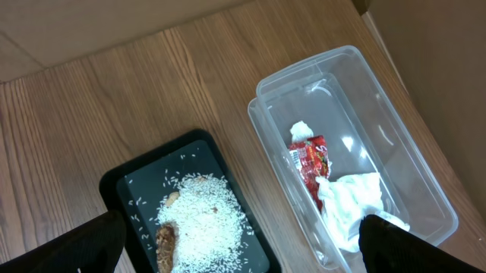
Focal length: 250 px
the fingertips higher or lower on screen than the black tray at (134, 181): lower
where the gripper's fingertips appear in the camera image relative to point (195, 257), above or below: above
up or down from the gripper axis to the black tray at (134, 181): down
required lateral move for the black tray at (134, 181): left
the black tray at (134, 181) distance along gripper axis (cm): 25.9
